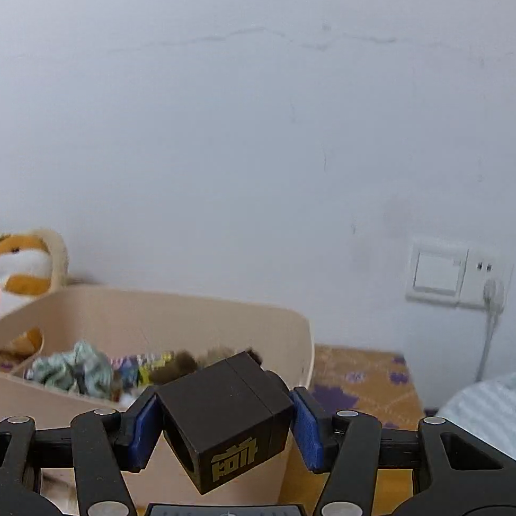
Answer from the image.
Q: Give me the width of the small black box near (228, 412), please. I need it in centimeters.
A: 4.2 centimeters
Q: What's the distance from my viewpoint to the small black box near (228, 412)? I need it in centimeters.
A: 11.7 centimeters
